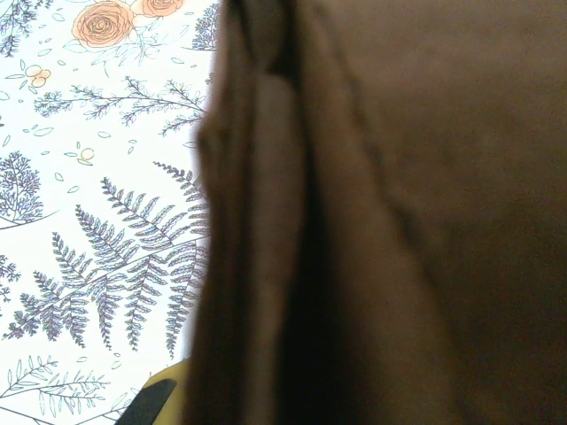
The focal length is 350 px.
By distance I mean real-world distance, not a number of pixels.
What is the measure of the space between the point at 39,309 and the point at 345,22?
0.777 feet

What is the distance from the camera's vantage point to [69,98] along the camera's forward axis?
8.06 inches

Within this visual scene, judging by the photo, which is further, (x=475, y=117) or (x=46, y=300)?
(x=475, y=117)

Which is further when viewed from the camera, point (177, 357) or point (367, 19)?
point (367, 19)

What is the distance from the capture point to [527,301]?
0.522ft

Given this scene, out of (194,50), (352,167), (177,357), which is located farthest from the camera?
(194,50)

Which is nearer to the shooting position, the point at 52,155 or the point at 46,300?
the point at 46,300

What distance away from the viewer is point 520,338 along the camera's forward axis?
15.5 cm

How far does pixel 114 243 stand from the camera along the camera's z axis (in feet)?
0.583

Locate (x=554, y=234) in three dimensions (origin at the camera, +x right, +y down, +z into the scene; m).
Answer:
(0.131, 0.010, 0.167)

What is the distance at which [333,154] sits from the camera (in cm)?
19.1

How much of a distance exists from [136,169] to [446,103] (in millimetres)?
179

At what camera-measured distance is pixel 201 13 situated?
22.2cm

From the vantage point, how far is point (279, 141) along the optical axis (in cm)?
19.5

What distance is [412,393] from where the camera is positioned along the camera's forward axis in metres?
0.148

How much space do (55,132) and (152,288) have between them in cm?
11.1

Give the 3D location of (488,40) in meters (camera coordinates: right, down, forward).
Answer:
(0.123, -0.105, 0.208)

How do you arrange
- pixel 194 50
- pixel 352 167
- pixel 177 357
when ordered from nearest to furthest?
pixel 177 357 → pixel 352 167 → pixel 194 50

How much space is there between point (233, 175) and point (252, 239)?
0.128ft

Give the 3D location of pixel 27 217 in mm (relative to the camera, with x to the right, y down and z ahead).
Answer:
(-139, 2, 183)

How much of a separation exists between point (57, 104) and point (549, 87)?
0.287 m

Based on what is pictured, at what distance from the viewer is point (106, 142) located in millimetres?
195

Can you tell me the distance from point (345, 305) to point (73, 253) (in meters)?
0.140
